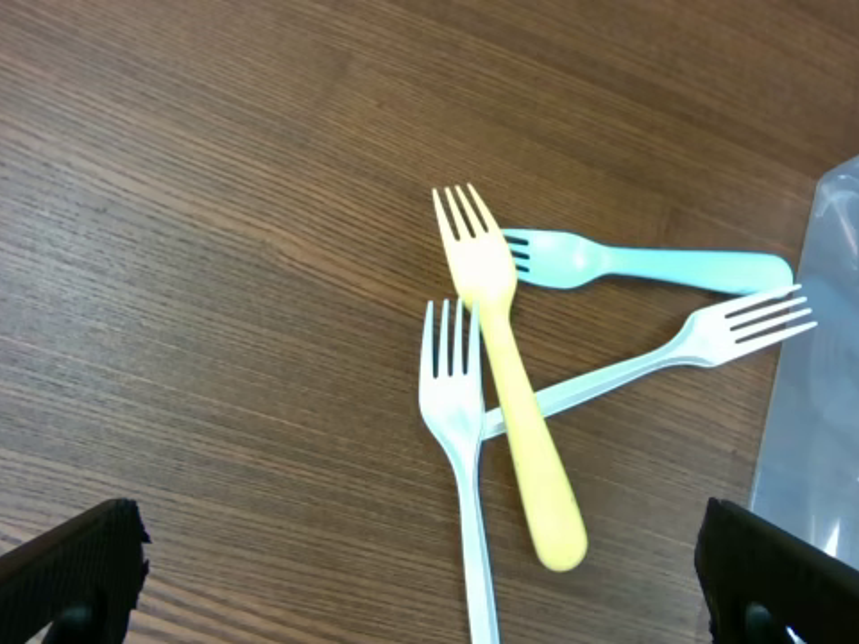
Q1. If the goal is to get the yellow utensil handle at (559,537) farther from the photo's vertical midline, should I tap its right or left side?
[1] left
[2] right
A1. [1] left

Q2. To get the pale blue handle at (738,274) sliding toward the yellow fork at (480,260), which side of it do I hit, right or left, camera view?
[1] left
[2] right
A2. [2] right

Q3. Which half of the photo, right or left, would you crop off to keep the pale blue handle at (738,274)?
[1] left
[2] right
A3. [1] left

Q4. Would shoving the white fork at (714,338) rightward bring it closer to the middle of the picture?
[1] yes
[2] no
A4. [2] no

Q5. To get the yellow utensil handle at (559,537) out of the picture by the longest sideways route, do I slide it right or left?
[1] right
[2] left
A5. [2] left

